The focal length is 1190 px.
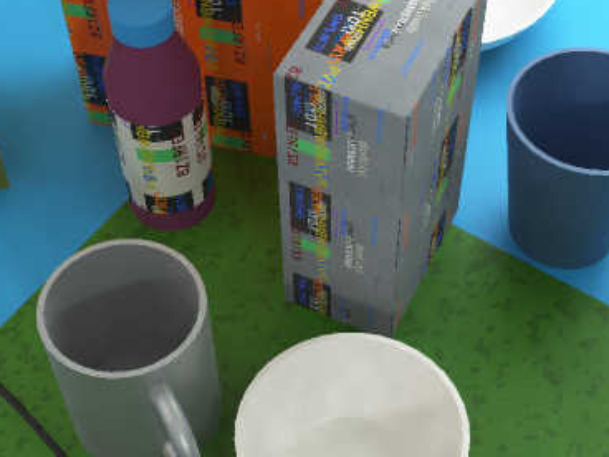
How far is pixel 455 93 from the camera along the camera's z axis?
0.557 m

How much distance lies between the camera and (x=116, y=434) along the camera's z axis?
0.542 metres

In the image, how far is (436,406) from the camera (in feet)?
1.846

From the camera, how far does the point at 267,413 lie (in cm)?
56.5

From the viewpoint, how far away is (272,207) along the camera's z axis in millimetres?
673

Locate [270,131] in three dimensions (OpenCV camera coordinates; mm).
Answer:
(-19, -54, 679)

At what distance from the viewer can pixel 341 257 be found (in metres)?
0.580

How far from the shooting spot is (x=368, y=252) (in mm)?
567

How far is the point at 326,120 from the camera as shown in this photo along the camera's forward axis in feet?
1.672

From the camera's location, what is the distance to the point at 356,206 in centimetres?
54.4
